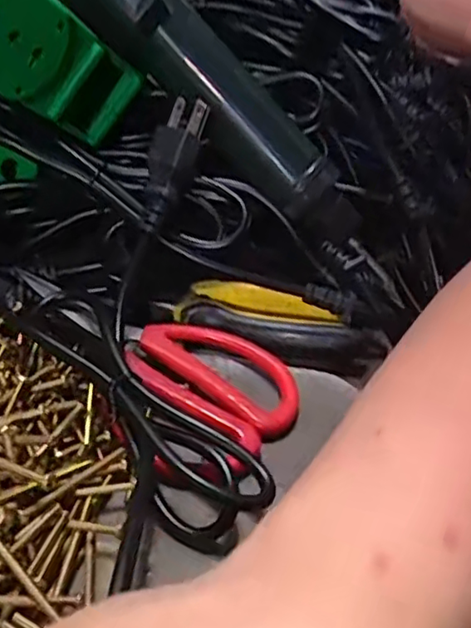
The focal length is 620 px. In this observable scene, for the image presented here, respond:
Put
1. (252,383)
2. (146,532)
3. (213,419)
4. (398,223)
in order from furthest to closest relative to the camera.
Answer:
(398,223) > (252,383) > (213,419) > (146,532)

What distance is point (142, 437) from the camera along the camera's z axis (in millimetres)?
246

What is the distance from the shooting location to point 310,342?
0.326m

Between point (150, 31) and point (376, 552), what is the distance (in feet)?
0.955

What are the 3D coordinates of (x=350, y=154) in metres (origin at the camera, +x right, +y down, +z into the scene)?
(0.073, -0.097, 0.400)

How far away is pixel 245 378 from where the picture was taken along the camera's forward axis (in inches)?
12.59

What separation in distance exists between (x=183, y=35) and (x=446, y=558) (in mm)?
298

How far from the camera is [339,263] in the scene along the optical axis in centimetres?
35.6

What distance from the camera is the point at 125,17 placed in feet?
1.090

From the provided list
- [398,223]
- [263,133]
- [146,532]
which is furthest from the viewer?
[398,223]

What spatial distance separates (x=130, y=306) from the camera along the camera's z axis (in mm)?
350

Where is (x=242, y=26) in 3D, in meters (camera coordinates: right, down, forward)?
(0.005, -0.174, 0.404)

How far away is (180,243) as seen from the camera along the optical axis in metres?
0.327

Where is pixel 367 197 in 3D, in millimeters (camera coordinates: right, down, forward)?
(83, -71, 397)

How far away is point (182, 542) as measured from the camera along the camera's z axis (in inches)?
9.21

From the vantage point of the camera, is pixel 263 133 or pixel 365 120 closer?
pixel 263 133

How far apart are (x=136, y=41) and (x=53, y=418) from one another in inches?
7.86

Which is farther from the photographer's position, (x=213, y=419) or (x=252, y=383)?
(x=252, y=383)

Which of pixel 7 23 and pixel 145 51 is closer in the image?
pixel 7 23

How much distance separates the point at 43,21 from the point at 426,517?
0.281 m

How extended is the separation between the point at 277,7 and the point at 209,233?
16.3 cm

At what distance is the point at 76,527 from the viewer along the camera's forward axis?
0.225 m

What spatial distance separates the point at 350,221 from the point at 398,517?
25.6 cm
